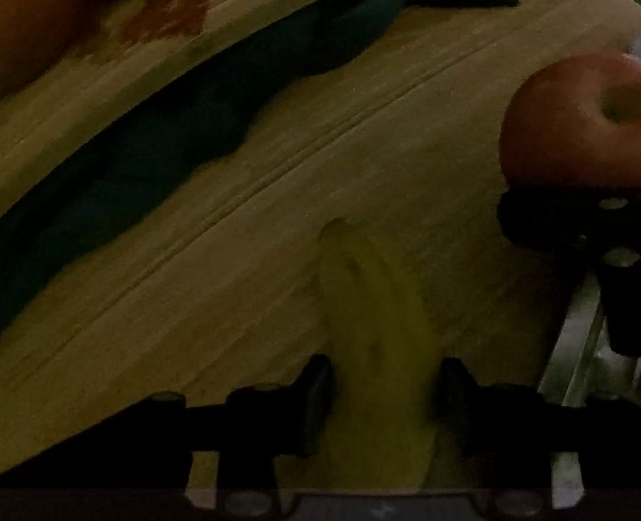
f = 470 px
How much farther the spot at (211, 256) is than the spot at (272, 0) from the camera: 3.0 cm.
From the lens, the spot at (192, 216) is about 20.7 cm away.
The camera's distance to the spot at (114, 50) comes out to 16.5 cm.
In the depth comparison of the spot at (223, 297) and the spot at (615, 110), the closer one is the spot at (615, 110).
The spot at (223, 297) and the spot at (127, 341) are 4.8 cm apart.
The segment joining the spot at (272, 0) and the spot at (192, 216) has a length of 10.1 cm.
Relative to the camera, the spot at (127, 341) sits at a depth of 18.9 cm.
